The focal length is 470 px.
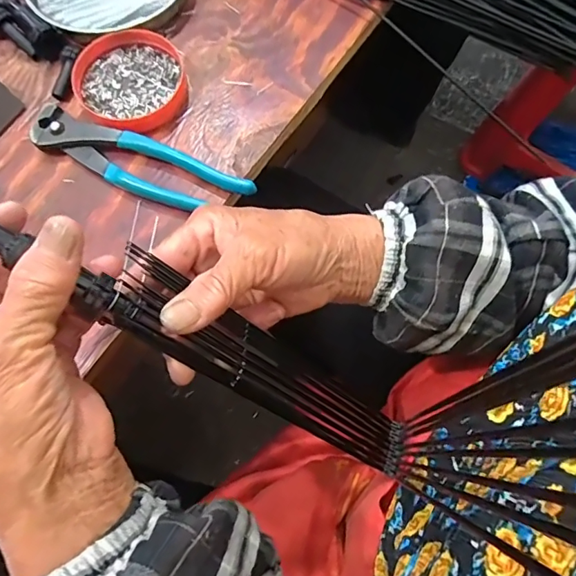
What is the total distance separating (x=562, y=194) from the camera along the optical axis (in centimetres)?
30.4

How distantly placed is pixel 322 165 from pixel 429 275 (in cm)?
102.1

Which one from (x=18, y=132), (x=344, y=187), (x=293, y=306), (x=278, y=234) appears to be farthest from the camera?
(x=344, y=187)

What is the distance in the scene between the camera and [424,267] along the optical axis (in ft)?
0.889

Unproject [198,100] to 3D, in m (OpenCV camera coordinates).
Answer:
(-0.068, -0.143, 0.358)

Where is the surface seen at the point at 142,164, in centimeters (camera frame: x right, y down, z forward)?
(-10.5, -8.9, 33.8)

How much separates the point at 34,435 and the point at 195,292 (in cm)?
9.5

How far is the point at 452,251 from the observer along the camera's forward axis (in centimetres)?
27.0

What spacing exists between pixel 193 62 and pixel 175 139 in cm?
7.2

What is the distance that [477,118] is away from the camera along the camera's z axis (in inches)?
50.52

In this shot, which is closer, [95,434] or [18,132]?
[95,434]

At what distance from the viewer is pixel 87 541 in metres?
0.183

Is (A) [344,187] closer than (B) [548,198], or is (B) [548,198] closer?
(B) [548,198]

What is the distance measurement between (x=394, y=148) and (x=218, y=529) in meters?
1.200

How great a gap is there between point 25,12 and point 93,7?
1.98 inches

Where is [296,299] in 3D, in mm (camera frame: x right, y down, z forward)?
(5, 7, 279)

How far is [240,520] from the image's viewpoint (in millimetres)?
228

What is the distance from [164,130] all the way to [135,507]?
256 millimetres

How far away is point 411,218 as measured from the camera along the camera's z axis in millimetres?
282

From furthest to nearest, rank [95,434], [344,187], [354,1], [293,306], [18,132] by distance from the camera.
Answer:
[344,187] > [354,1] > [18,132] > [293,306] > [95,434]

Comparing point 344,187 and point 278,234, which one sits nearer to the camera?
point 278,234

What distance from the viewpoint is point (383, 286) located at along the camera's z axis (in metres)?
0.287

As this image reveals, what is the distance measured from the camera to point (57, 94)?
0.352 meters
